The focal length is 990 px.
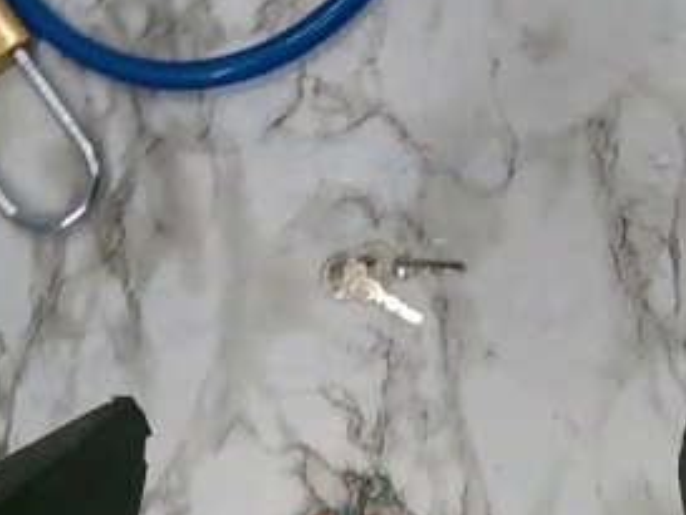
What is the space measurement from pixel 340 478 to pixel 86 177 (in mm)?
160

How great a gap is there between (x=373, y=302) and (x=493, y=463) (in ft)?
0.268

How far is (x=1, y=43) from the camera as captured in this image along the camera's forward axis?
40.8cm

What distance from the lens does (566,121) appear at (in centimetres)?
39.5

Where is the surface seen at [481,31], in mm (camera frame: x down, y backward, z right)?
(-91, -400, 57)

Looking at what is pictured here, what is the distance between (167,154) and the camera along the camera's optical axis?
0.413 meters

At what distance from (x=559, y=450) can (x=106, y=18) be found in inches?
10.02

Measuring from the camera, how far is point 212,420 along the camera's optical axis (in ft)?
1.334

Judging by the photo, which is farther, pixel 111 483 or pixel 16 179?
pixel 16 179

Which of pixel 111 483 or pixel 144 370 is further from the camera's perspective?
pixel 144 370

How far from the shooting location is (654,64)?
0.392m

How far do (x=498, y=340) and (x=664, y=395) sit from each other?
0.071 metres

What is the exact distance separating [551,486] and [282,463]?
0.361 feet

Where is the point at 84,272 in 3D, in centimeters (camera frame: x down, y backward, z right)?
(0.7, -41.5, -10.4)

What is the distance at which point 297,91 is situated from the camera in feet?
1.338

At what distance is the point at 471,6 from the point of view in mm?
401

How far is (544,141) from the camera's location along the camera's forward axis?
396mm

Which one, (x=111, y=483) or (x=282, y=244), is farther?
(x=282, y=244)

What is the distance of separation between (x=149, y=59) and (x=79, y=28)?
0.034 meters

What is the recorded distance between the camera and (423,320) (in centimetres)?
39.8

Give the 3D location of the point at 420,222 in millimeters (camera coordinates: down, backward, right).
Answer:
(-14, -400, 32)
